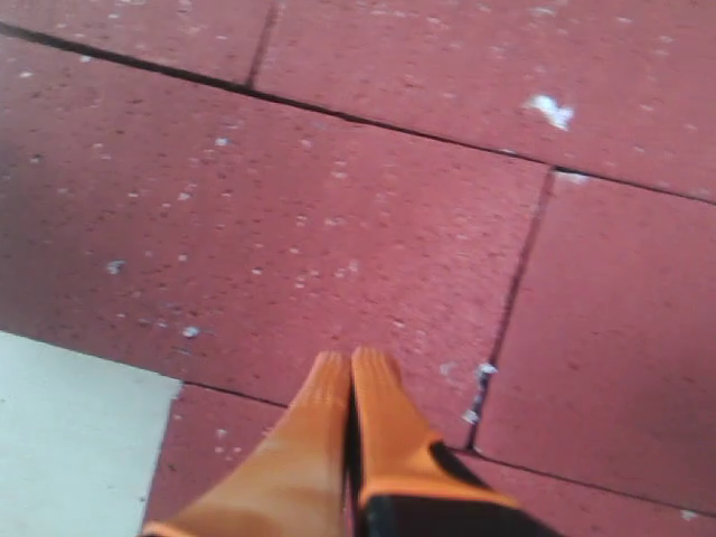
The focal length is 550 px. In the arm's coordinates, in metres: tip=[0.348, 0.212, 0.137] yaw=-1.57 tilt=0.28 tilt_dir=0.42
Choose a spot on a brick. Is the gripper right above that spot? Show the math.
Brick: pixel (602, 397)
Where the gripper would land: (380, 299)
Offset right in the image ≈ 0.089 m
Offset up in the image ≈ -0.035 m
Image right, in the arm's axes = (cos(yaw), sin(yaw)) = (cos(-1.57), sin(-1.57)) = (0.001, -1.000)
Image up, in the arm's axes = (-sin(yaw), cos(yaw)) = (1.000, 0.001)
Move = offset right × image right + offset up × image up = 0.089 × (0.001, -1.000) + (-0.035) × (1.000, 0.001) = (-0.035, -0.089) m
New position = tip + move = (0.348, 0.212) + (-0.035, -0.089) = (0.313, 0.123) m
Distance to move = √((-0.035)² + (-0.089)²) = 0.096 m
Lined up (within 0.02 m)? 0.096 ≥ 0.02, so no
